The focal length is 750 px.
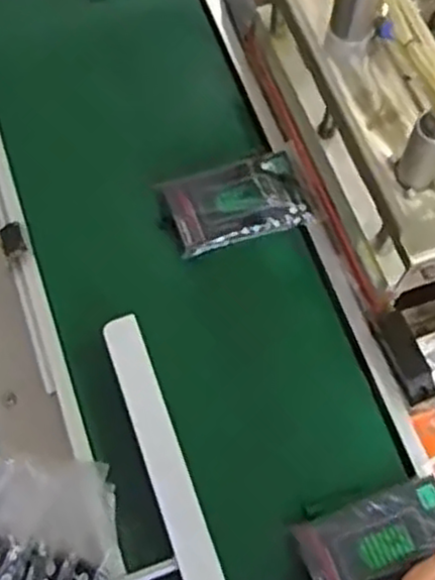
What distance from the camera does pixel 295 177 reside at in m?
0.758

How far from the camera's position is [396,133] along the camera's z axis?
1.848 ft

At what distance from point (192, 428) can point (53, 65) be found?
580 millimetres

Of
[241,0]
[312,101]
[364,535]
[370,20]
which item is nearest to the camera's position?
[370,20]

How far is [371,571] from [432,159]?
1.101 ft

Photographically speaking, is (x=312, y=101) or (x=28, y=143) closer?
(x=312, y=101)

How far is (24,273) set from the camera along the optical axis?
73.2 cm

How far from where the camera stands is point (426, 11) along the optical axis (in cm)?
86.5

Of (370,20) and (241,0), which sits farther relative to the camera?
(241,0)

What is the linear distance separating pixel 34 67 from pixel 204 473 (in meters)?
0.626

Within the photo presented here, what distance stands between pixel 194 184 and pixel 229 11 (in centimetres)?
21.9

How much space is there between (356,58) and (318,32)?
1.52 inches

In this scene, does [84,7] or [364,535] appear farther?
[84,7]

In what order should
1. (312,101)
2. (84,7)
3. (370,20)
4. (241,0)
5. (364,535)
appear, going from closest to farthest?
(370,20) → (364,535) → (312,101) → (241,0) → (84,7)

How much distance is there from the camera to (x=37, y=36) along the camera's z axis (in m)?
0.989

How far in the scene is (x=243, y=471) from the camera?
634 millimetres

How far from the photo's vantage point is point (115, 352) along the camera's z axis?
0.655 metres

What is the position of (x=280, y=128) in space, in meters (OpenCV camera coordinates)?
(0.067, -0.172, 0.793)

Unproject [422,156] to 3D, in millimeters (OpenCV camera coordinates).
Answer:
(146, -95, 528)

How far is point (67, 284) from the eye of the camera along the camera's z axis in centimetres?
101.0

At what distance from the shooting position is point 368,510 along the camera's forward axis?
62.8 centimetres

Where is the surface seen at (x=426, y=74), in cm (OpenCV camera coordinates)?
(15.0, -15.5, 53.2)

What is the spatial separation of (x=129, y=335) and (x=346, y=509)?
238 millimetres
